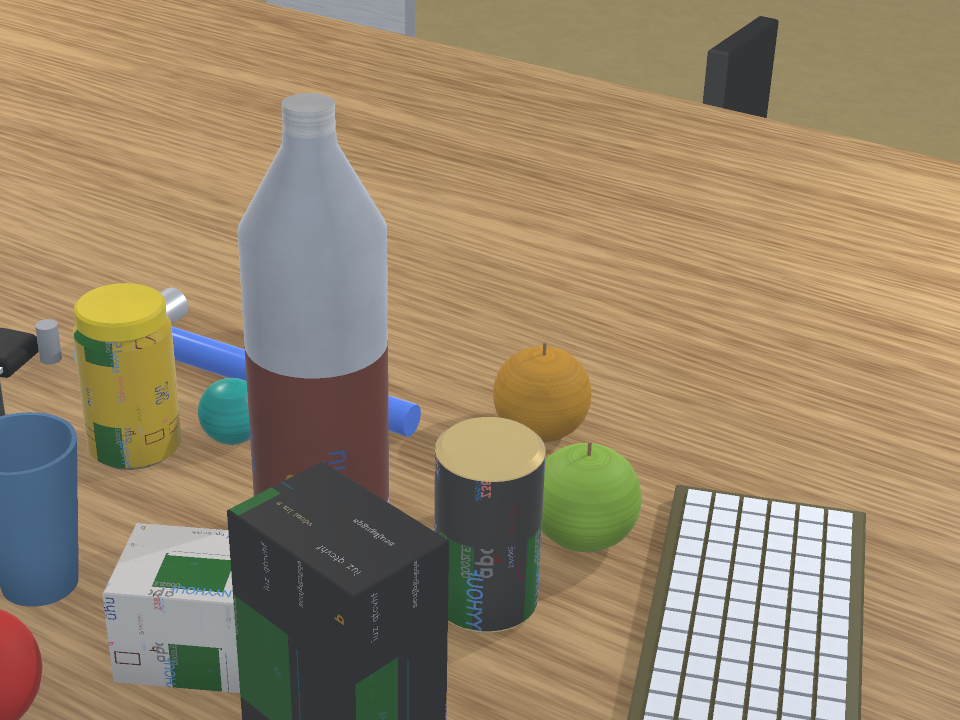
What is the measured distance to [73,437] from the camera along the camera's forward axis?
951 millimetres

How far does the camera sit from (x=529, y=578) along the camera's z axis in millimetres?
956

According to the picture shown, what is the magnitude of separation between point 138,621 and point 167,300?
43.3 cm

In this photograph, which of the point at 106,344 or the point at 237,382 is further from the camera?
the point at 237,382

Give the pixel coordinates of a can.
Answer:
(490, 520)

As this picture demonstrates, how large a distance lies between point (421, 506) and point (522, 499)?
0.176m

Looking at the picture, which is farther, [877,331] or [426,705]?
[877,331]

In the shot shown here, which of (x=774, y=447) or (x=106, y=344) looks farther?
(x=774, y=447)

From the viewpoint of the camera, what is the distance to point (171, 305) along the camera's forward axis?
1275 mm

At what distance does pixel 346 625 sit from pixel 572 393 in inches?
15.91

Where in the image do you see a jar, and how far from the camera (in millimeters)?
[127,376], 1064 millimeters

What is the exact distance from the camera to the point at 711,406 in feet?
3.939

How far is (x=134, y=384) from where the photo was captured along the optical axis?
3.506 ft

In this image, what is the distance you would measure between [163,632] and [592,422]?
1.319 ft

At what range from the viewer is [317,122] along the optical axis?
2.872 ft

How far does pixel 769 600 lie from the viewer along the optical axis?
97.4cm

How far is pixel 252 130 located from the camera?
1652 millimetres

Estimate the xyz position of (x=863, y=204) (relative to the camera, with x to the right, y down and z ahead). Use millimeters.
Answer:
(375, -152, 1527)

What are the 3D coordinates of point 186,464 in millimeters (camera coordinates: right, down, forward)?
(-210, 75, 1117)
